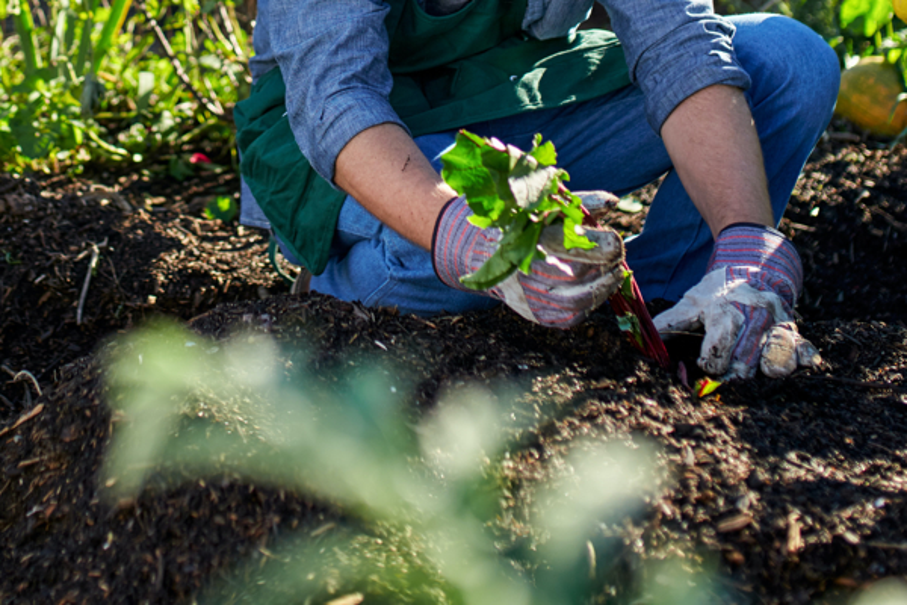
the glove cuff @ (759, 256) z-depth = 98.9 cm
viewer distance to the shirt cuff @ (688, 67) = 105.6 cm
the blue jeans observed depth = 127.9 cm
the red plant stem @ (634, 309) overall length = 22.6 cm
